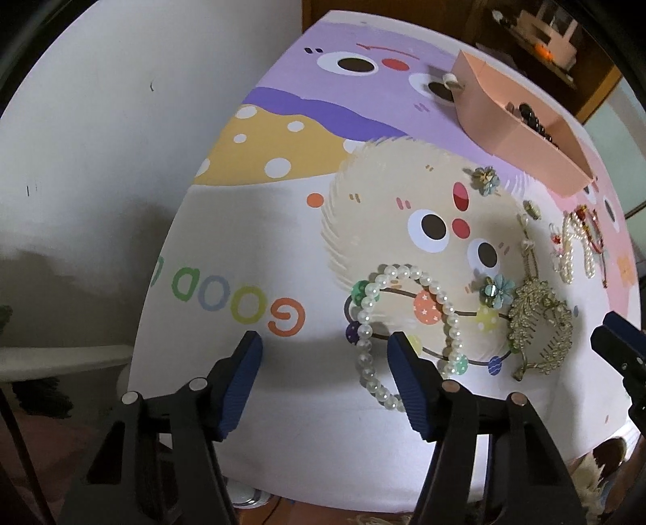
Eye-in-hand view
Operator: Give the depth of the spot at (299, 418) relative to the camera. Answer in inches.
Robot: Its depth is about 4.6 inches.
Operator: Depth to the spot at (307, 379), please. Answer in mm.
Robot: Roughly 122 millimetres.
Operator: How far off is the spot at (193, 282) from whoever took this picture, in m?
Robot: It's about 0.133 metres away.
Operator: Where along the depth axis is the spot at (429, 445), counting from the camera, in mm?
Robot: Somewhere near 112 millimetres.
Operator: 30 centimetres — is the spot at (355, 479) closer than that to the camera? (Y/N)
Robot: Y
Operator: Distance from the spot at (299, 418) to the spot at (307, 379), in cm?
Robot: About 2.3 centimetres.
